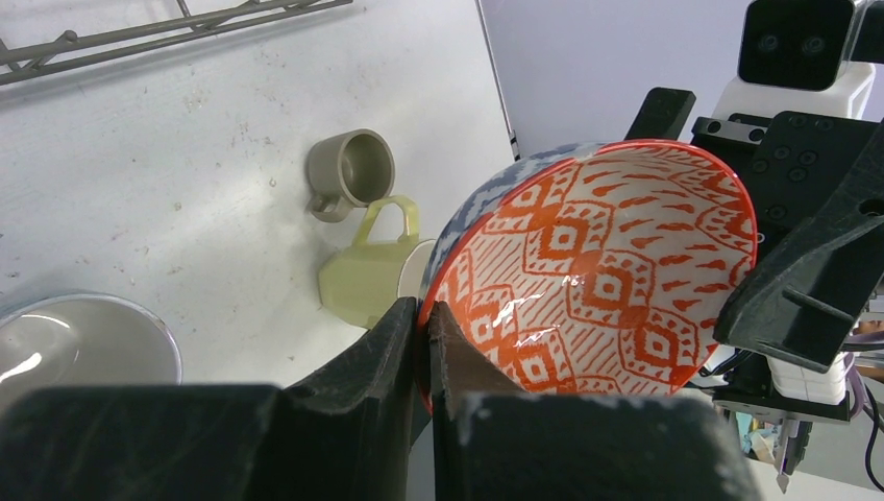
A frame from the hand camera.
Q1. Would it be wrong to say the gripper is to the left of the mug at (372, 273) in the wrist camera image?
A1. yes

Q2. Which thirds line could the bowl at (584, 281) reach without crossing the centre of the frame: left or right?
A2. right

